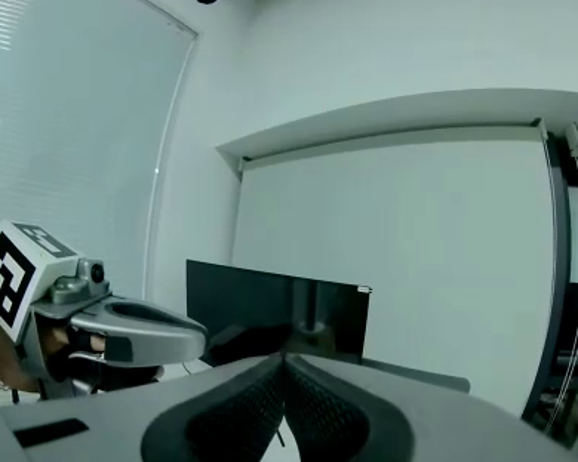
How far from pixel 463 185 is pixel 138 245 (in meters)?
1.287

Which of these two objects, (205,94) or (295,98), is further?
(205,94)

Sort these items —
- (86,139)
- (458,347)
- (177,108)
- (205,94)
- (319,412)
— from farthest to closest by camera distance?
(205,94), (177,108), (86,139), (458,347), (319,412)

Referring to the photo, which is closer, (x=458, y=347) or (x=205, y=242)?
(x=458, y=347)

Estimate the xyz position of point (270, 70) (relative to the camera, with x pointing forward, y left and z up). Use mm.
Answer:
(1029, 91, 833)

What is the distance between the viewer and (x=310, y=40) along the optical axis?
3.041ft

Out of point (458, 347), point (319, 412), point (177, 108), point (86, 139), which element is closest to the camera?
point (319, 412)

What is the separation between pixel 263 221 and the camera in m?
1.073

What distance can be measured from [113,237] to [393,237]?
3.583 ft

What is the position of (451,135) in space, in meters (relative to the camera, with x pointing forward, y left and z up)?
(0.695, -0.593, 0.355)

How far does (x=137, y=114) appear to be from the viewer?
2.808 ft

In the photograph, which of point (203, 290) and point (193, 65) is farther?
point (193, 65)

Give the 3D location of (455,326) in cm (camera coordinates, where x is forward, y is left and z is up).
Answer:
(60.1, -54.6, -30.5)

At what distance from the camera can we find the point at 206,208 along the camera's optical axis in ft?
3.760

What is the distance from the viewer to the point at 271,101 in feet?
3.165

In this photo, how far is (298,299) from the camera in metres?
0.530

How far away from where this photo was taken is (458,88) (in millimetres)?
560

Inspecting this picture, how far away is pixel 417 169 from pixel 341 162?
0.980 ft

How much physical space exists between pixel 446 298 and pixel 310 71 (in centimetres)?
104.2

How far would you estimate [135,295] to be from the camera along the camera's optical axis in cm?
83.9

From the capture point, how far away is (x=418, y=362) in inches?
25.00

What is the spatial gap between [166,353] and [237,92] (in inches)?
52.67

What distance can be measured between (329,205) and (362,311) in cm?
52.8
